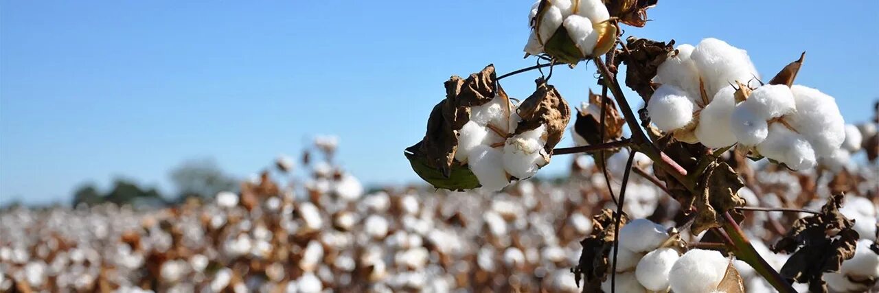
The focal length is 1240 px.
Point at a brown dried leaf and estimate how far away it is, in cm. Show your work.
Position in the image: (545, 113)
Edge pixels: (538, 78), (551, 153)
Span in pixels = √((551 − 538)² + (153 − 78)²) = 76 px
Physical span ≈ 4.0 cm
Distance from the camera = focal length × physical span / span in pixels = 1240 × 4.0 / 76 = 65.3 cm
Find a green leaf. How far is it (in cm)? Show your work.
Position in the image: (437, 176)
Edge pixels: (404, 154), (480, 186)
Span in pixels = √((480 − 404)² + (186 − 154)²) = 82 px
Physical span ≈ 4.5 cm
Distance from the camera = focal length × physical span / span in pixels = 1240 × 4.5 / 82 = 68.0 cm
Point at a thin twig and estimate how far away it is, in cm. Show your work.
Position in the image: (775, 210)
Edge pixels: (735, 207), (819, 213)
Span in pixels = √((819 − 735)² + (213 − 207)²) = 84 px
Physical span ≈ 4.9 cm
Distance from the camera = focal length × physical span / span in pixels = 1240 × 4.9 / 84 = 72.3 cm
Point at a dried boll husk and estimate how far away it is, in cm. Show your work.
Position in the image: (448, 127)
Edge pixels: (430, 182), (489, 64)
Span in pixels = √((489 − 430)² + (182 − 64)²) = 132 px
Physical span ≈ 7.0 cm
Distance from the camera = focal length × physical span / span in pixels = 1240 × 7.0 / 132 = 65.8 cm
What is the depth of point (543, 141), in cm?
65.4
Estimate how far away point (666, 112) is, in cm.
63.3
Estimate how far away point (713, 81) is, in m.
0.655
